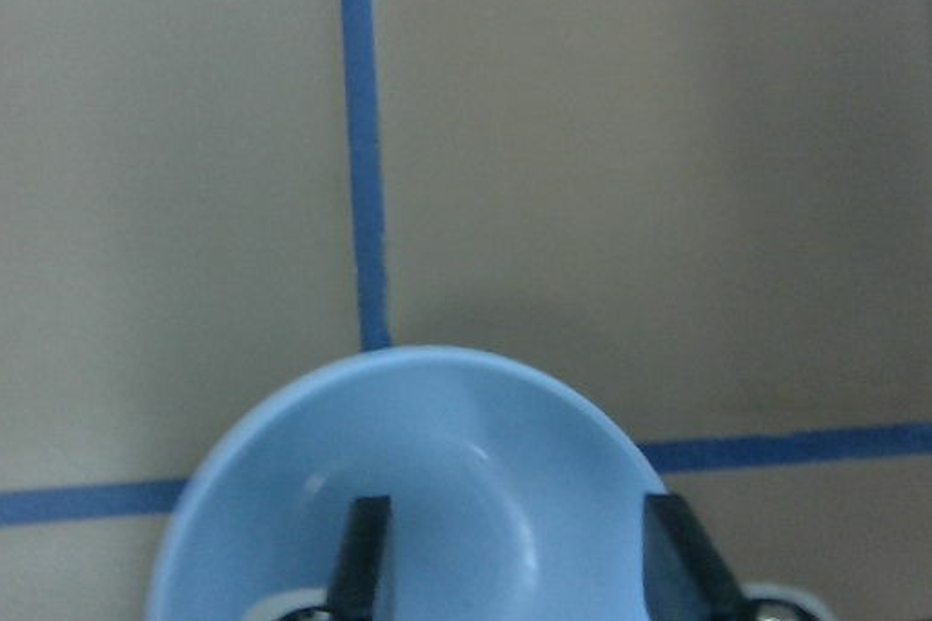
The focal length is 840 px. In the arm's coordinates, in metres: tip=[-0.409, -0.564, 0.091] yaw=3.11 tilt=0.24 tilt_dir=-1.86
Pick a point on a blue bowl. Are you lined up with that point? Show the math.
Blue bowl: at (511, 478)
Going straight down, the gripper lands at: (479, 474)
Offset right in the picture ≈ 0.009 m
Offset up in the picture ≈ -0.001 m
Picture right, in the arm's axes = (cos(yaw), sin(yaw)) = (cos(3.11), sin(3.11)) = (-1.000, 0.032)
Picture up, in the arm's axes = (-sin(yaw), cos(yaw)) = (-0.032, -1.000)
Move = offset right × picture right + offset up × picture up = 0.009 × (-1.000, 0.032) + (-0.001) × (-0.032, -1.000) = (-0.009, 0.001) m
Goal = tip + move = (-0.409, -0.564) + (-0.009, 0.001) = (-0.418, -0.563) m
Distance to move = √((-0.009)² + 0.001²) = 0.009 m
Lined up (within 0.02 m)? 0.009 < 0.02, so yes
